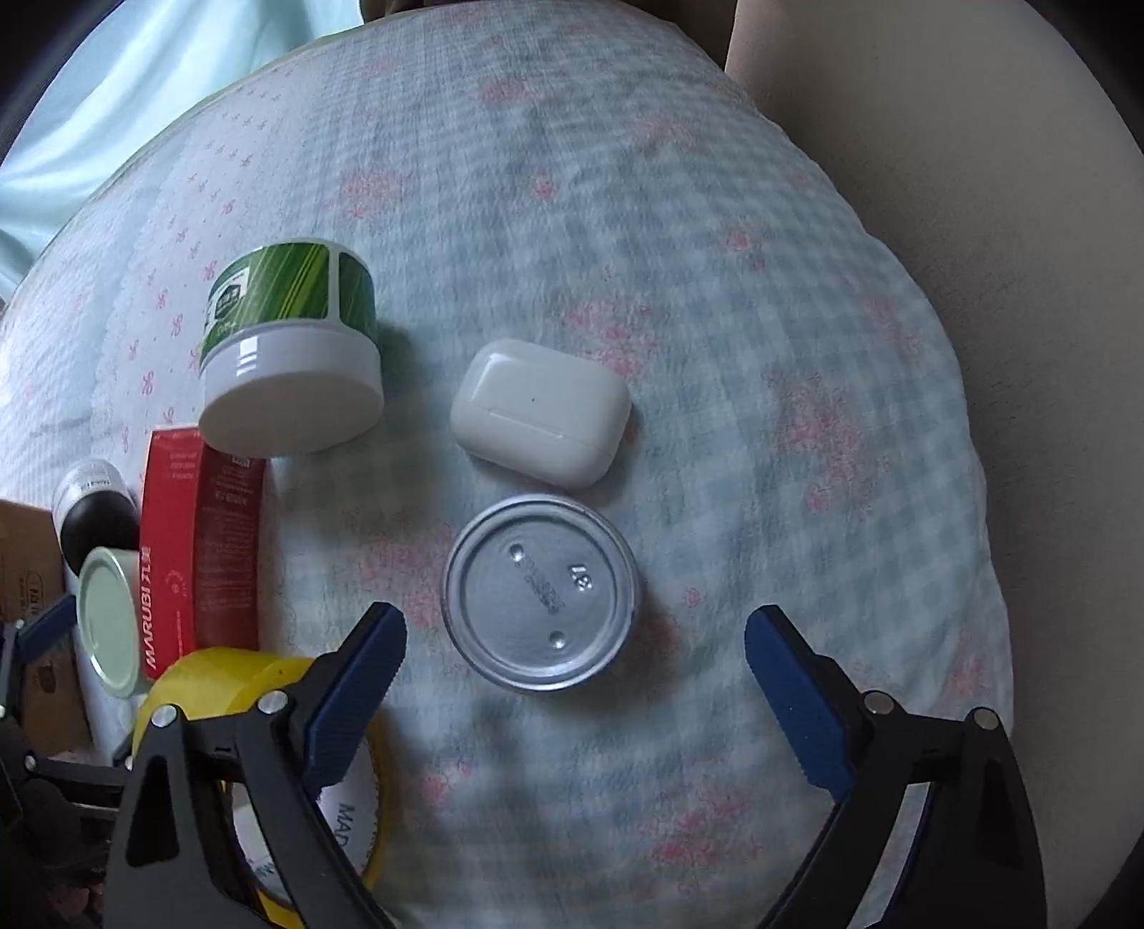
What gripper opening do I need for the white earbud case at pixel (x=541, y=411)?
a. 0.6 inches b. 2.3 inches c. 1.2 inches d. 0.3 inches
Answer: b
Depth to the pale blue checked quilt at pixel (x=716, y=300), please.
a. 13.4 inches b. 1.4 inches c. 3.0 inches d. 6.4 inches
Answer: d
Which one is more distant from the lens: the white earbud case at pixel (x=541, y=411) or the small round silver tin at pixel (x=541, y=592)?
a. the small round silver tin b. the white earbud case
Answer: b
